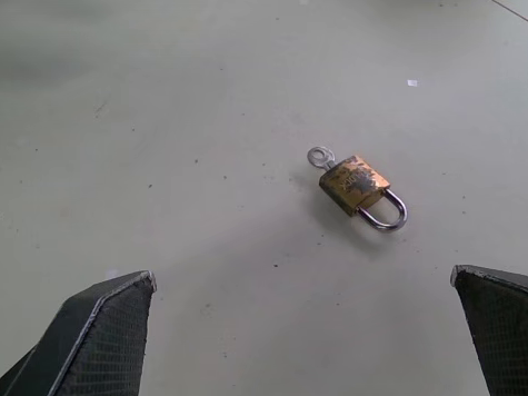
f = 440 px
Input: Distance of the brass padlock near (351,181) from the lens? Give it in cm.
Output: Around 18.9 centimeters
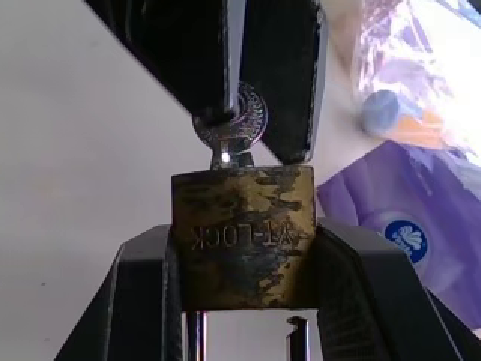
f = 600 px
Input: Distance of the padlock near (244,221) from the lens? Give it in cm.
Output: Around 9.4 centimeters
